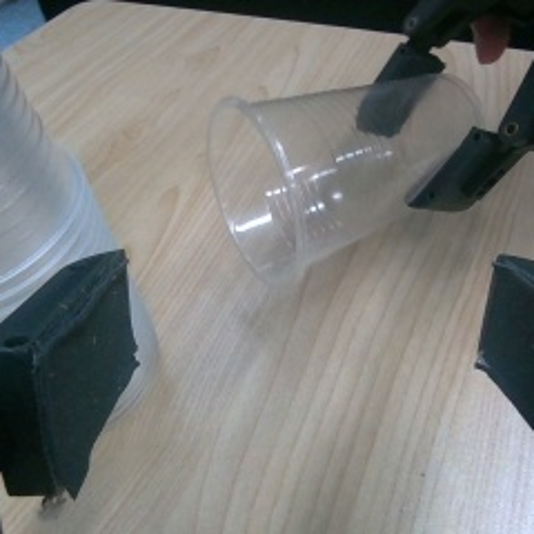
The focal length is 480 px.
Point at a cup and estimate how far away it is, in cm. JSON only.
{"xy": [319, 156], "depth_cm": 15.6}
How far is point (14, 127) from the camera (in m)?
0.119
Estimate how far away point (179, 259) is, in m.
0.244
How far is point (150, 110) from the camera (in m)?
0.338
